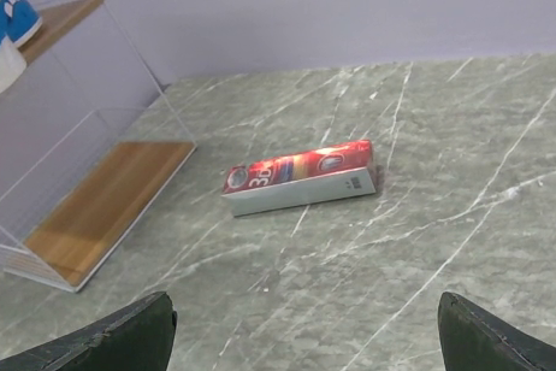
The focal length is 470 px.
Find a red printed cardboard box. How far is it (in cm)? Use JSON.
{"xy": [333, 172], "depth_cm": 55.5}
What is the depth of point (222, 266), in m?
0.574
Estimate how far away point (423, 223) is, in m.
0.512
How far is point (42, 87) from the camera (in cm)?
79.6
